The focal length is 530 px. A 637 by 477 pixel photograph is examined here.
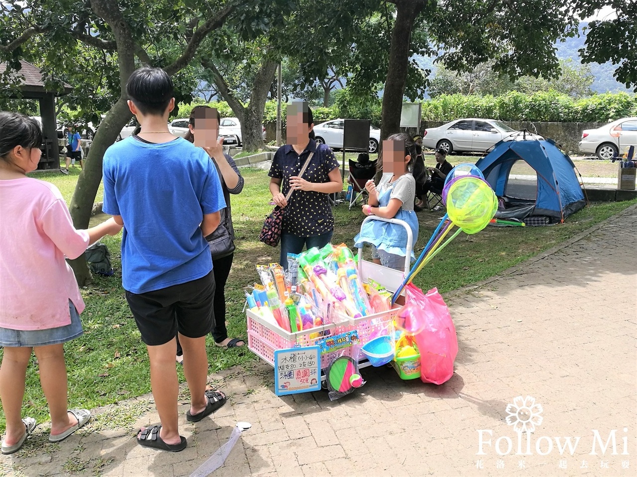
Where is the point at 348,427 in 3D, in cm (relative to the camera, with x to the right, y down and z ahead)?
(17, 110, 307)

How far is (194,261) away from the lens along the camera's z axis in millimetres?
2650

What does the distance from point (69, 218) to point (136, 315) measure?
608mm

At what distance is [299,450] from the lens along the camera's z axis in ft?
9.39

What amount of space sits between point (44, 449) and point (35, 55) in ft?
22.3

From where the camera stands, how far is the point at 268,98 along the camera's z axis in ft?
136

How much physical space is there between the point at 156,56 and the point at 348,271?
485cm

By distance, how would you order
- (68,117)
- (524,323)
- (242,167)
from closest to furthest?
1. (524,323)
2. (242,167)
3. (68,117)

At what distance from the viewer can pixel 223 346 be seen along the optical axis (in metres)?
4.20

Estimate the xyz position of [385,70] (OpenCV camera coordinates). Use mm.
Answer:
(1314, -3307, 10328)

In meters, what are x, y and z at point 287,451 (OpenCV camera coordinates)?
(-0.17, 1.16, 2.86)

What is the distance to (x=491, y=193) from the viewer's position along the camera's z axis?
327 cm

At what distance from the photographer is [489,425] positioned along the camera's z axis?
10.0 feet

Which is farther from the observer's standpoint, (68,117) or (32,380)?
(68,117)

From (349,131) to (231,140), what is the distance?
12.7 m

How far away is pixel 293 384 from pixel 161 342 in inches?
37.9

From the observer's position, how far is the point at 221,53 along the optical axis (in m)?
8.05

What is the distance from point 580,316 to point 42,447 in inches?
167

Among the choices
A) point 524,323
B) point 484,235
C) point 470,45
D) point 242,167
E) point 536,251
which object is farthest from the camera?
point 242,167

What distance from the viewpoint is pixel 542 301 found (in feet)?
16.6

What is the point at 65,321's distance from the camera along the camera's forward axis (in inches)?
109

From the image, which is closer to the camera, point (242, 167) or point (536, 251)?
point (536, 251)
